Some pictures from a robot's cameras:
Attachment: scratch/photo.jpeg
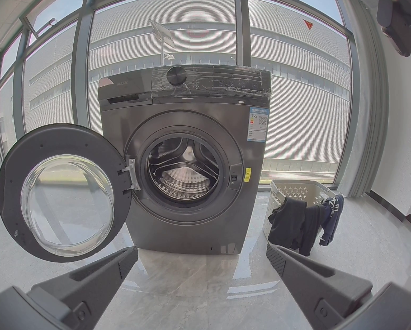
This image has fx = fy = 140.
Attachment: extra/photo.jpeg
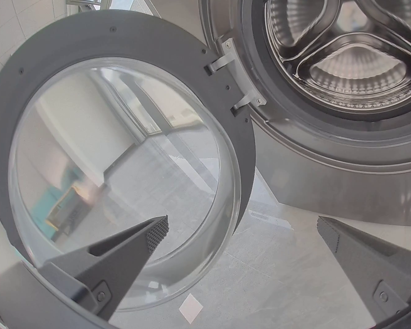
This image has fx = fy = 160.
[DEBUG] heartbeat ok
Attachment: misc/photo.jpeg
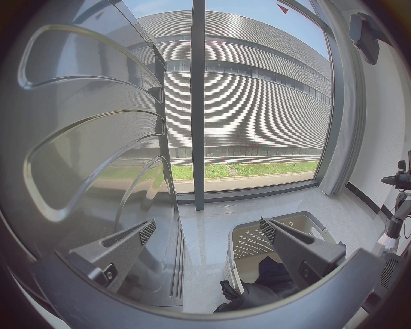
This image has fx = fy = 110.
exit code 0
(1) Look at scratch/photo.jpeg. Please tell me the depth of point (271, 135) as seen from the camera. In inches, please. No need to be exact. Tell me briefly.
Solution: Looks like 49 in.
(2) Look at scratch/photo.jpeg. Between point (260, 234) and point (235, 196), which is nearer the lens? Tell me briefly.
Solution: point (235, 196)
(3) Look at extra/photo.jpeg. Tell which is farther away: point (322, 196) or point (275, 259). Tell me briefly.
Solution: Point (275, 259) is deeper.
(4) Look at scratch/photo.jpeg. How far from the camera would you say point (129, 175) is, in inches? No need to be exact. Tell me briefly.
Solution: Maybe 18 in.
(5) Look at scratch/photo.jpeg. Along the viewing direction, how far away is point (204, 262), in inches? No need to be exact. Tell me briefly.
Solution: 24 in or so.
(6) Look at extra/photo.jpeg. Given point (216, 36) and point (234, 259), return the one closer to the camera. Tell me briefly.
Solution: Point (216, 36) is in front.
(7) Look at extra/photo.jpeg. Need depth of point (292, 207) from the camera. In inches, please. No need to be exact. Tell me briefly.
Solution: Approximately 20 in.
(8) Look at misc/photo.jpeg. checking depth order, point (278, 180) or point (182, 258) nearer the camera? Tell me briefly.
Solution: Point (182, 258) is closer.
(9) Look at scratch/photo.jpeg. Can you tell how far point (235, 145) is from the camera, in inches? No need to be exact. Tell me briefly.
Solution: 18 in or so.
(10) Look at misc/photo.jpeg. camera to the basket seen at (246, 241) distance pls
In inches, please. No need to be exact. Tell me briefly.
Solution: About 15 in.
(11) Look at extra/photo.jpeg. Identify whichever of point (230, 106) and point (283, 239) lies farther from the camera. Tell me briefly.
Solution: Point (283, 239) lies farther out.
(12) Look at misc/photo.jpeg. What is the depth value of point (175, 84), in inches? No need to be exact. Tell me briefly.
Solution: 22 in.
